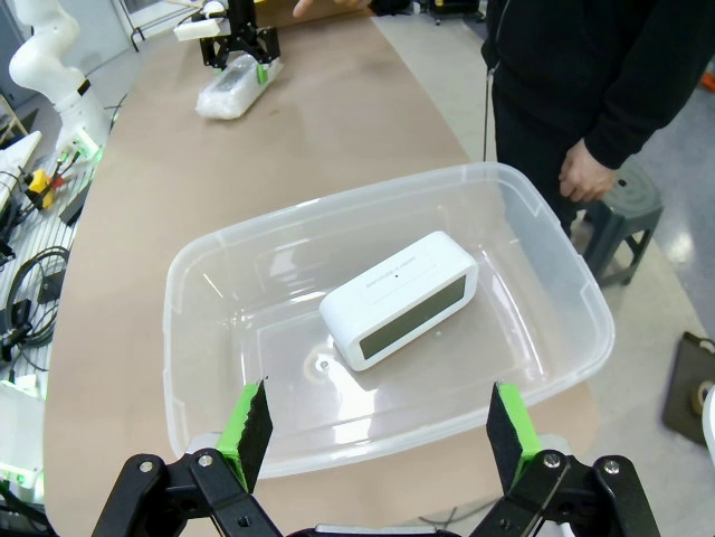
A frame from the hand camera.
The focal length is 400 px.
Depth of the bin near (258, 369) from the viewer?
Approximately 14.9 inches
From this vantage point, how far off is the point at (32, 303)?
Approximately 26.2 inches
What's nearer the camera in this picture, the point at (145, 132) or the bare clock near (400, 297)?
The bare clock near (400, 297)
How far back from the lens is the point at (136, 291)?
Approximately 17.8 inches
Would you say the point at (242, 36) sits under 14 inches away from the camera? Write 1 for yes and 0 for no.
0
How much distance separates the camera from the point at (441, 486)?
Approximately 11.8 inches
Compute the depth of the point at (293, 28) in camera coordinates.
Approximately 32.0 inches
